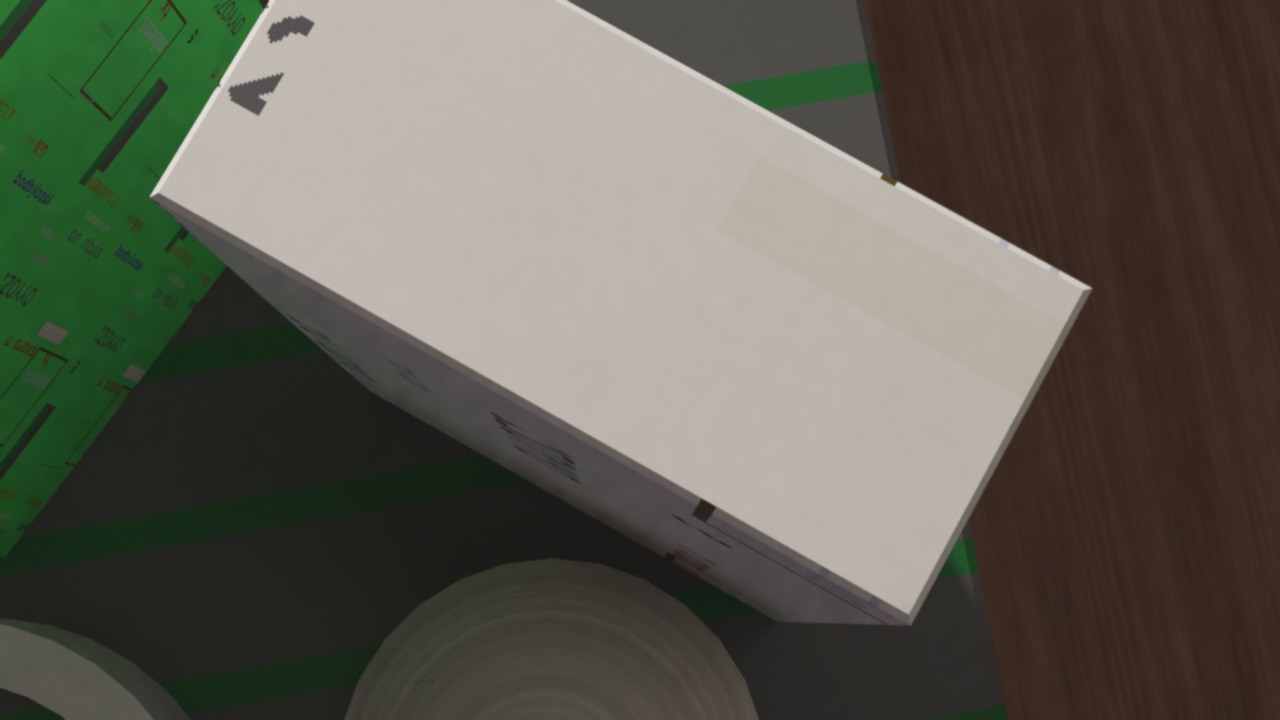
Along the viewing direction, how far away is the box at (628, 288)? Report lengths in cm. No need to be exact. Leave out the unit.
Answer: 19
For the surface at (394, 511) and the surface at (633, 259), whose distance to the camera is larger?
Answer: surface at (394, 511)
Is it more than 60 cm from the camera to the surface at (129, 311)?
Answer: no
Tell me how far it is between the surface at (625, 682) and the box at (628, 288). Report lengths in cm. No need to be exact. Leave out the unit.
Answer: 11
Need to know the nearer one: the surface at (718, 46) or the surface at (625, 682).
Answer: surface at (625, 682)
